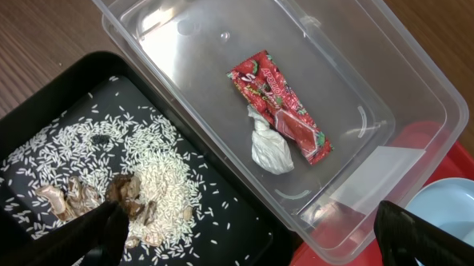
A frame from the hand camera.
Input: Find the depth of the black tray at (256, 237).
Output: 0.277 metres.
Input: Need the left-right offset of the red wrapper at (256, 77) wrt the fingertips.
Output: Right by 0.006 metres.
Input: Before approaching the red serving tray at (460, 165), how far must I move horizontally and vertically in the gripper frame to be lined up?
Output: Right by 0.266 metres and down by 0.121 metres.
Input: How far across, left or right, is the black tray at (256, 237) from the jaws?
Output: Right by 0.006 metres.
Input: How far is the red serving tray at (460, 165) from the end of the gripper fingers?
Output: 0.354 metres.
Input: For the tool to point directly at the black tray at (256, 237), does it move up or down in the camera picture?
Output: Down.
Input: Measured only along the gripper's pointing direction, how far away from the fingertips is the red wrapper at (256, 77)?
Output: 0.202 metres.
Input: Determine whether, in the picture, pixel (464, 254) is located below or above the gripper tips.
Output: Below.
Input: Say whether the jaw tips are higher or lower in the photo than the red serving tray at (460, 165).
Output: Lower.
